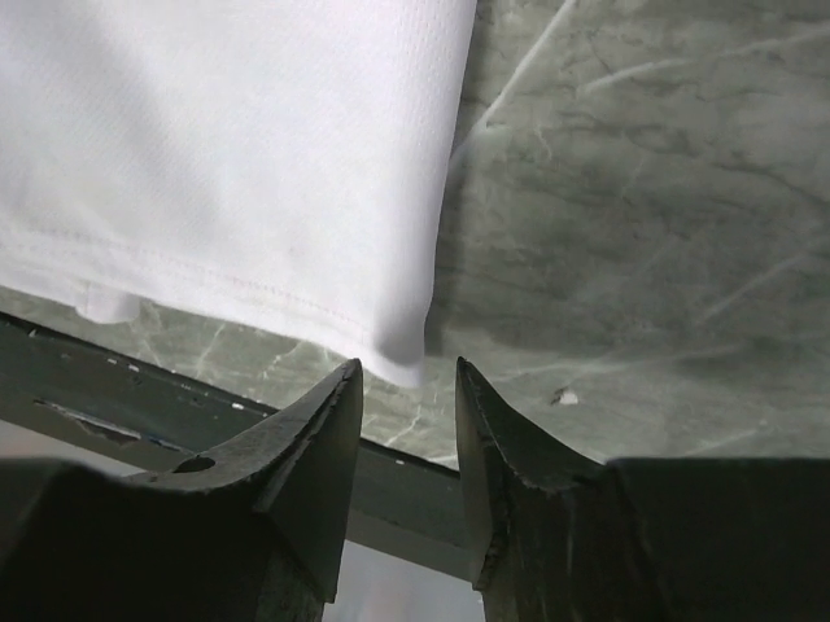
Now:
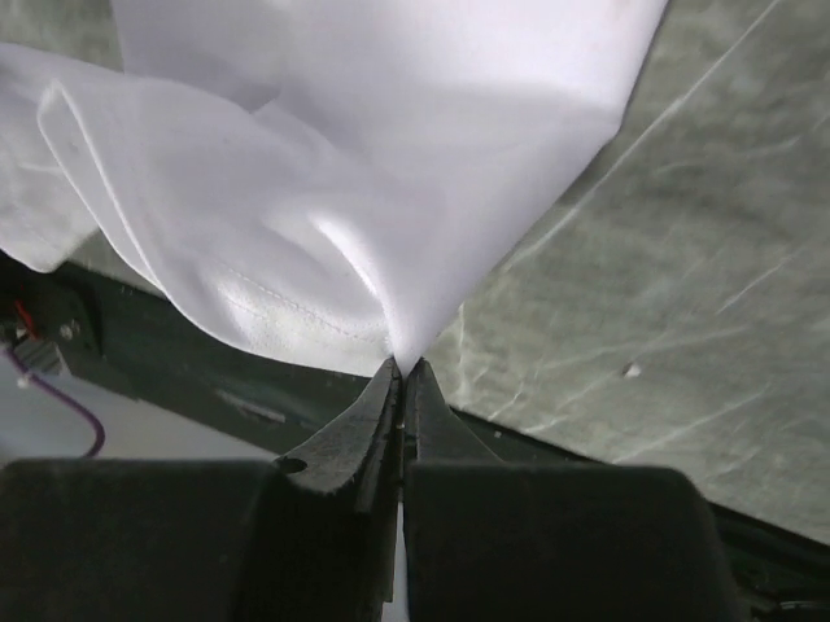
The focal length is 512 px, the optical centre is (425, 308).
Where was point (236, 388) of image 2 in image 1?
[71, 400]
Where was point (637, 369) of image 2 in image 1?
[573, 397]
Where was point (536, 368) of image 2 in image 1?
[434, 390]
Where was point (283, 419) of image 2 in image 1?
[137, 435]
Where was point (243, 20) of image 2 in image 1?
out of view
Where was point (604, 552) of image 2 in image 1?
on the gripper
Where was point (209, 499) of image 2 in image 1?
on the gripper
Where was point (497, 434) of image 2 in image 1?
[399, 462]
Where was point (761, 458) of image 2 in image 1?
hidden
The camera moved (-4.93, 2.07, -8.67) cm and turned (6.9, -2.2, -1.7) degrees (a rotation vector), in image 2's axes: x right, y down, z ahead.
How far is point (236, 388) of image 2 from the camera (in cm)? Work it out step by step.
Same point in image 1: (71, 400)
Lens distortion: small
Corrected for the turn = (71, 400) rotated by (-6.9, 2.2, 1.7) degrees = (87, 452)
Disparity in x = 87 − 236 = -149 px
Pixels from centre = 87 − 425 = -338 px
Depth = (focal length × move right − pixels from centre × move ahead) ÷ disparity = (512 × (-4.93) − (-338) × (-8.67)) ÷ (-149) = (-2524.16 − 2930.46) ÷ (-149) = -5454.62 ÷ (-149) = 36.6 cm
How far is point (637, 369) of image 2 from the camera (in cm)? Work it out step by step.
Same point in image 1: (573, 397)
Lens distortion: small
Corrected for the turn = (573, 397) rotated by (-6.9, 2.2, 1.7) degrees = (596, 469)
Disparity in y = 469 − 369 = 100 px
Pixels from centre = 469 − 308 = 161 px
Depth = (focal length × move down − pixels from centre × move ahead) ÷ disparity = (512 × 2.07 − 161 × (-8.67)) ÷ 100 = (1059.84 − (-1395.87)) ÷ 100 = 2455.71 ÷ 100 = 24.6 cm
